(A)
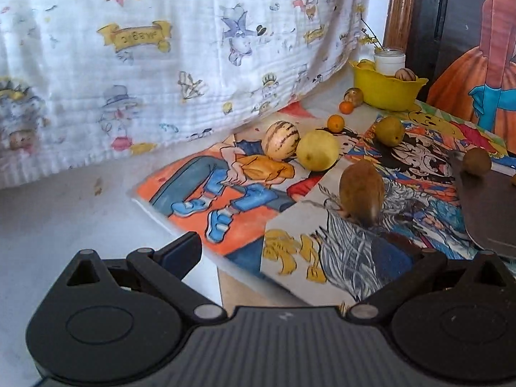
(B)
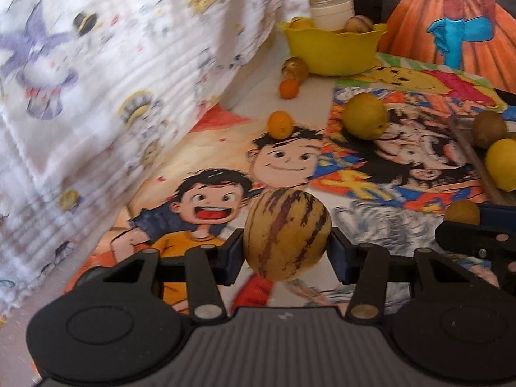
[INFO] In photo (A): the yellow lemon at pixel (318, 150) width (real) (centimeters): 5.8
